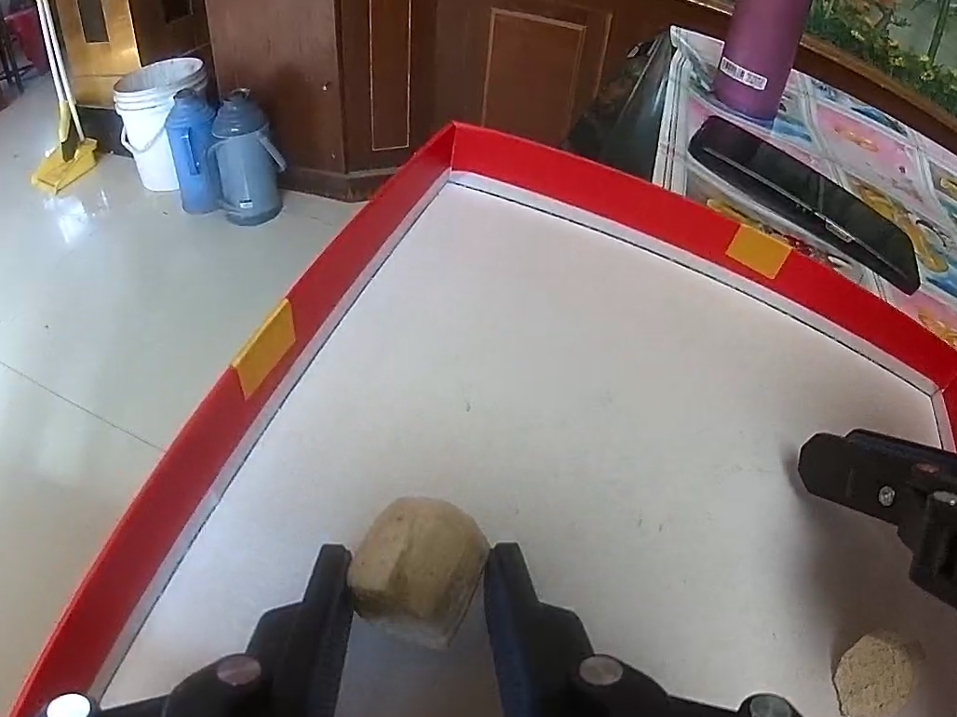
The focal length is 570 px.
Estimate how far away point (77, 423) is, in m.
1.079
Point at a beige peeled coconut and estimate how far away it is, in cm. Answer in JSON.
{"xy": [417, 581], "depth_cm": 10.5}
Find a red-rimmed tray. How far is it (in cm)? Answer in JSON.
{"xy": [276, 340], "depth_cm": 14.2}
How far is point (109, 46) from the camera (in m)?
1.431
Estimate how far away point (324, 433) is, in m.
0.152
